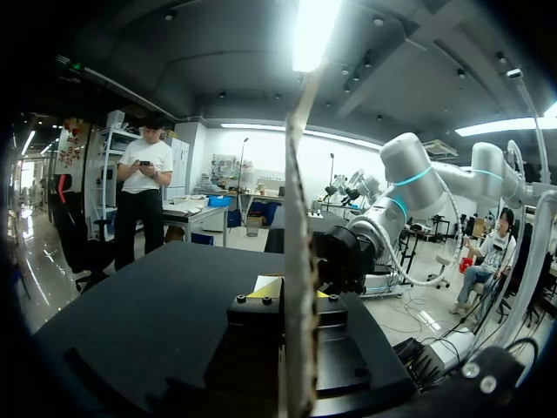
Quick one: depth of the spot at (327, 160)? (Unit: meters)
4.71

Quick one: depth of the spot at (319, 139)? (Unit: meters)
4.66

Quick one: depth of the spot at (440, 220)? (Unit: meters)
3.78

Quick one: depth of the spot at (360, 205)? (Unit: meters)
4.09

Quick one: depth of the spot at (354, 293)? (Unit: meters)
0.46

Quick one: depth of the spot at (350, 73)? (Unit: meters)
2.46

